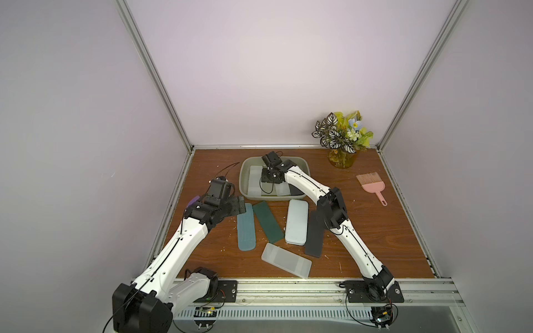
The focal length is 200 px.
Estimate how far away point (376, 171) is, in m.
1.098
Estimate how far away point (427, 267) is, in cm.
81.2
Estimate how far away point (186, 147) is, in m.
1.239
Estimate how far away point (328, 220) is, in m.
0.660
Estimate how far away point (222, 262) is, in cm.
83.2
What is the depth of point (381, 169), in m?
1.135
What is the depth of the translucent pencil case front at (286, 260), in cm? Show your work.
Opposite edges: (262, 250), (310, 271)
Physical span: about 20.2 cm
Apparent span = sqrt((310 - 262)^2 + (271 - 250)^2) = 52 px
Depth = focal length * physical span / apparent span = 200 * 20.2 / 52 = 77.7 cm
